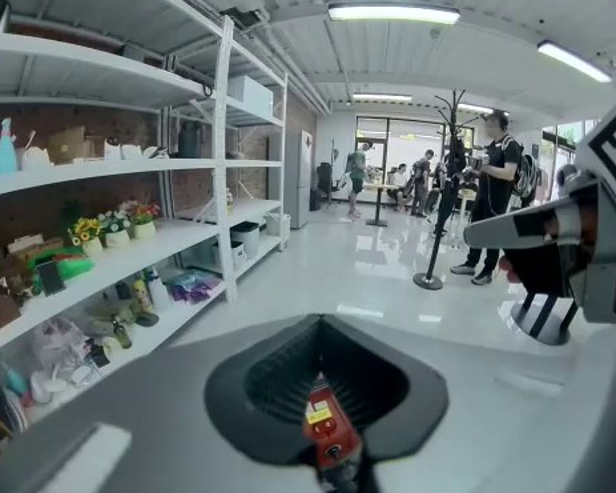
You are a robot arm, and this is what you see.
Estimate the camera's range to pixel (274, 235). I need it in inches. around 89.2 in
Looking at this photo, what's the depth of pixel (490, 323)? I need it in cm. around 110.8 cm
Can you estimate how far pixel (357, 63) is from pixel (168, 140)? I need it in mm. around 3185 mm
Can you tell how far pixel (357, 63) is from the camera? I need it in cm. around 248.0 cm
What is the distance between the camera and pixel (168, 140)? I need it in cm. around 120.8 cm
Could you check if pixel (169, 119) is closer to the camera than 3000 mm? yep
